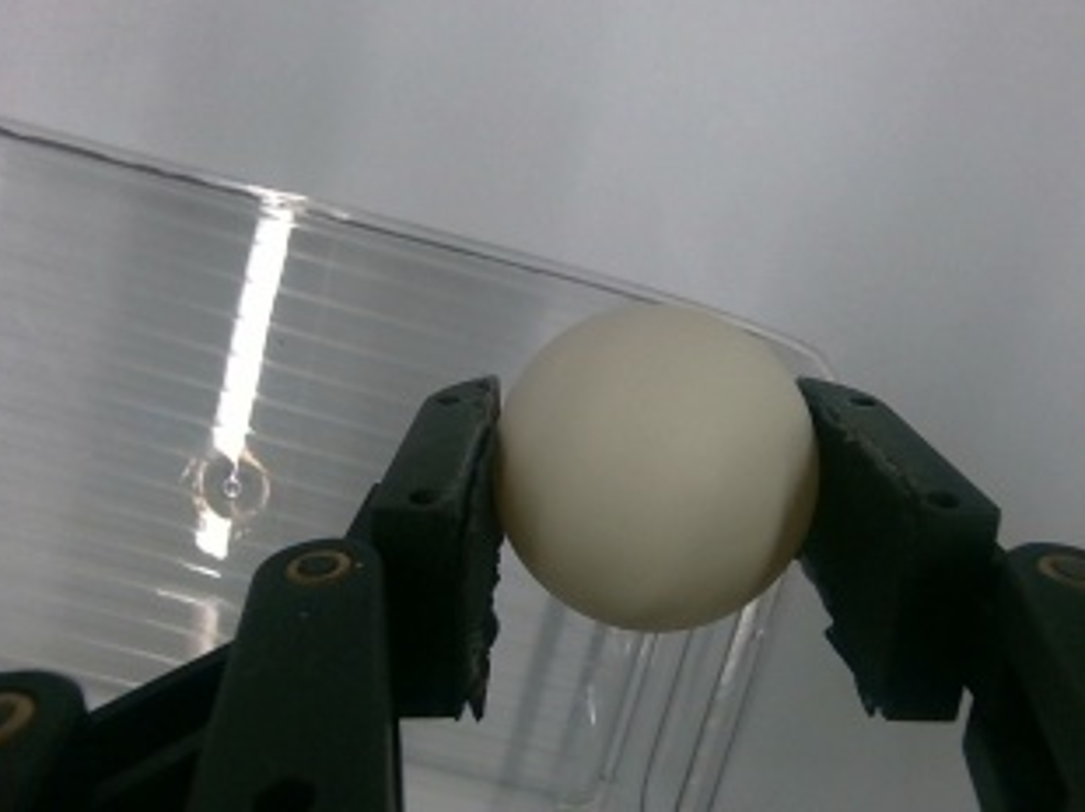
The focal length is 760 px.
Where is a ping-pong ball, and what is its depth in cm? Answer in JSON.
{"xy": [656, 428], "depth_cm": 7.6}
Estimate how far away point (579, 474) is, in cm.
7.7
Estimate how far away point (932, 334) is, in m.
0.22
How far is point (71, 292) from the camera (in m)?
0.21
